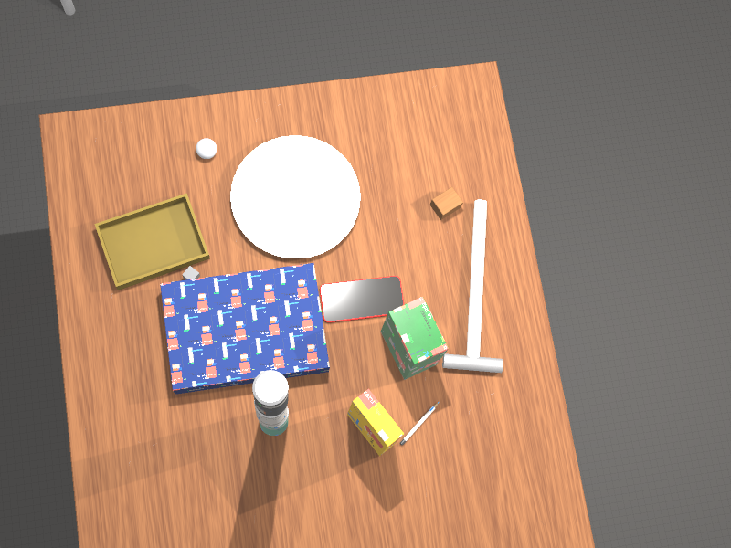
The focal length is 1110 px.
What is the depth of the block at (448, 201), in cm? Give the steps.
Actual span: about 5.5 cm
Edges: (434, 211), (458, 195)
Span in the image = sqrt((458 - 434)^2 + (211 - 195)^2) = 29 px
Distance from the camera = focal length * actual span / span in the image = 1110 * 5.5 / 29 = 210.5 cm
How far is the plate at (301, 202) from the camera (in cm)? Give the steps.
Actual span: about 24.6 cm
Edges: (251, 152), (340, 241)
Span in the image = sqrt((340 - 251)^2 + (241 - 152)^2) = 126 px
Distance from the camera = focal length * actual span / span in the image = 1110 * 24.6 / 126 = 216.7 cm
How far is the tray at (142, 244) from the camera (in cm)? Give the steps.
Actual span: about 18.1 cm
Edges: (106, 257), (198, 225)
Span in the image = sqrt((198 - 106)^2 + (257 - 225)^2) = 97 px
Distance from the camera = focal length * actual span / span in the image = 1110 * 18.1 / 97 = 207.1 cm
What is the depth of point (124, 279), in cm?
206.8
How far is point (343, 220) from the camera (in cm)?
211.6
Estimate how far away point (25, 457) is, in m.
2.716
